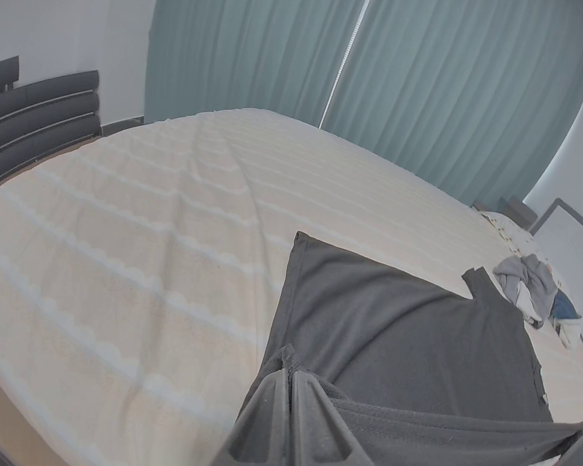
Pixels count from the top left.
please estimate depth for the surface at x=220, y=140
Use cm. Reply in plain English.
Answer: Looking through the camera, the surface at x=220, y=140 is about 56.0 cm away.
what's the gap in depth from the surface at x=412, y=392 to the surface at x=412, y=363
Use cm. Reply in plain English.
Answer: Measured from the camera, the surface at x=412, y=363 sits behind the surface at x=412, y=392 by 2.7 cm.
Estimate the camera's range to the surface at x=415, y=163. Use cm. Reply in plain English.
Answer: The range from the camera to the surface at x=415, y=163 is 145.8 cm.
